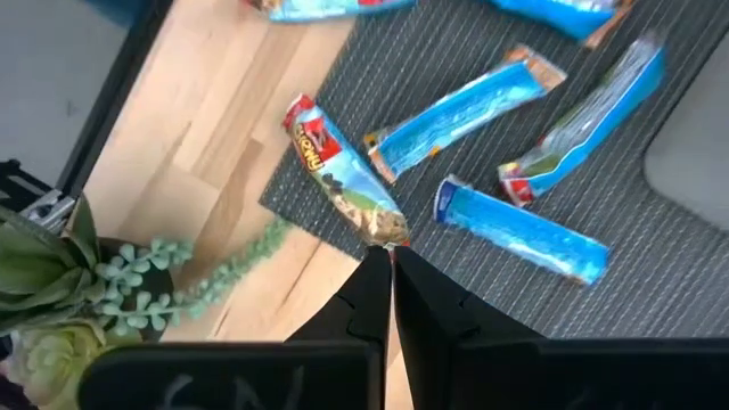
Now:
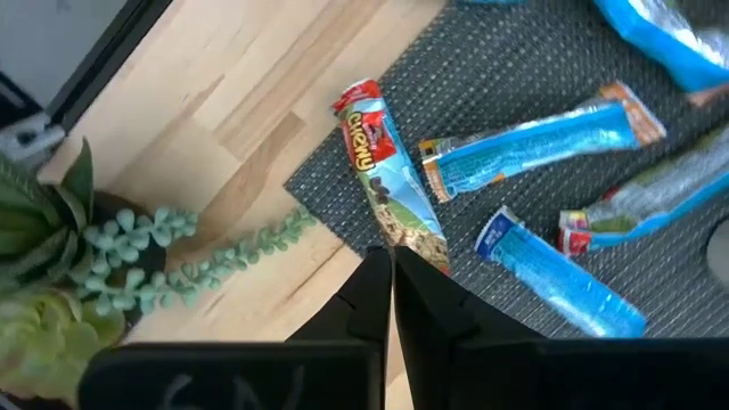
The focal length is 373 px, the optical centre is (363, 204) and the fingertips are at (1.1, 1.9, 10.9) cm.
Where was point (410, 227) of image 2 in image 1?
[367, 210]
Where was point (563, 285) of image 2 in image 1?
[520, 232]
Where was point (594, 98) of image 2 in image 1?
[500, 63]
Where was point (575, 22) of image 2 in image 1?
[467, 5]
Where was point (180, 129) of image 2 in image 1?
[165, 175]
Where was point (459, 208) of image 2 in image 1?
[412, 186]
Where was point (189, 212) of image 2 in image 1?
[184, 241]
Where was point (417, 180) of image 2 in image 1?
[367, 169]
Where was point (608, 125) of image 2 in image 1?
[513, 82]
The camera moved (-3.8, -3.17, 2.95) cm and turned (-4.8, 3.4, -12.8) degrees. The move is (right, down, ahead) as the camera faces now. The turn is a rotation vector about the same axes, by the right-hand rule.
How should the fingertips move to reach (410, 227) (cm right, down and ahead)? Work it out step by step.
Match in image 1: (367, 210)
Lens distortion: small
Without the rotation = (367, 210) rotated by (4.8, -3.4, 12.8) degrees = (347, 177)
Shift in x = 347 - 410 = -63 px
Pixels from centre = 347 - 363 = -16 px
Depth = (focal length × move right - pixels from centre × move ahead) / shift = (373 × (-3.8) - (-16) × 2.95) / (-63) = (-1417.4 - (-47.2)) / (-63) = -1370.2 / (-63) = 21.7 cm
Right of the camera = (x - centre x) × depth / focal length = (410 - 363) × 21.7 / 373 = 2.7 cm
Down from the camera = (y - centre y) × depth / focal length = (227 - 204) × 21.7 / 373 = 1.3 cm
Offset = (right, down, depth) - fingertips = (2.7, 1.3, 21.7) - (1.1, 1.9, 10.9) = (1.6, -0.6, 10.8) cm
Between the fingers? no
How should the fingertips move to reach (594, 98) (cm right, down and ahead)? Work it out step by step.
Match in image 1: (500, 63)
Lens distortion: small
Without the rotation = (500, 63) rotated by (4.8, -3.4, 12.8) degrees = (511, 62)
Shift in x = 511 - 594 = -83 px
Pixels from centre = 511 - 363 = 148 px
Depth = (focal length × move right - pixels from centre × move ahead) / shift = (373 × (-3.8) - 148 × 2.95) / (-83) = (-1417.4 - 436.6) / (-83) = -1854 / (-83) = 22.3 cm
Right of the camera ≈ 14.0 cm
Down from the camera ≈ -6.4 cm
Offset = (right, down, depth) - fingertips = (14.0, -6.4, 22.3) - (1.1, 1.9, 10.9) = (12.9, -8.3, 11.4) cm
Between the fingers? no
